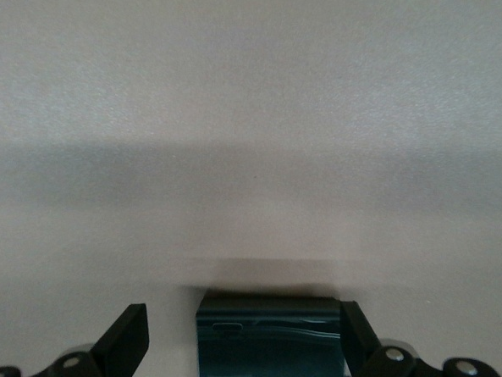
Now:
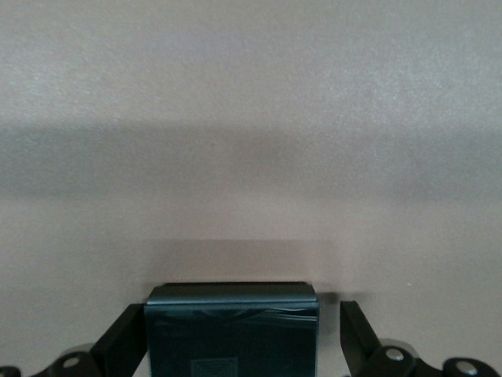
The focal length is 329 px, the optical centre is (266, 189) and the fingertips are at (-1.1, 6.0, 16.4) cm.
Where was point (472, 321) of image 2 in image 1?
[477, 326]
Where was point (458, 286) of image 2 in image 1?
[464, 293]
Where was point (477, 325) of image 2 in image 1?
[481, 330]
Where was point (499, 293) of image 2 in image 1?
out of view
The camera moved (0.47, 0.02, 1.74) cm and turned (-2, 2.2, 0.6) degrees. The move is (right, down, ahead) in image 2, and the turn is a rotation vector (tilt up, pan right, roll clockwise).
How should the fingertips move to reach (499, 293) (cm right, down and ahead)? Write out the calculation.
Same point in image 1: out of view, so can't triangulate
Depth ≈ 14.8 cm
Right of the camera ≈ 10.7 cm
Down from the camera ≈ 4.8 cm
Offset = (right, down, depth) − fingertips = (10.7, 4.8, 14.8) − (-1.1, 6.0, 16.4) = (11.8, -1.2, -1.6) cm
Between the fingers? no
